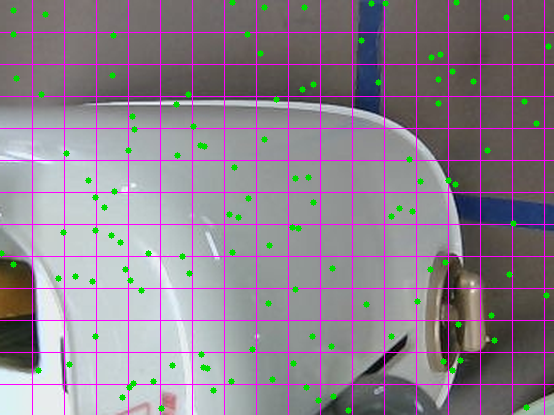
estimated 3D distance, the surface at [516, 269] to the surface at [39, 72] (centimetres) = 24
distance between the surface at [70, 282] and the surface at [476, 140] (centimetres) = 17
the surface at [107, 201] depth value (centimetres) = 15
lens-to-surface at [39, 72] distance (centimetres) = 36
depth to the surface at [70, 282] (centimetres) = 15
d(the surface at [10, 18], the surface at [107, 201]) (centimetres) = 25
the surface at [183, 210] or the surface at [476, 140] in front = surface at [183, 210]
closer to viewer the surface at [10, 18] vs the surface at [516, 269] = surface at [516, 269]
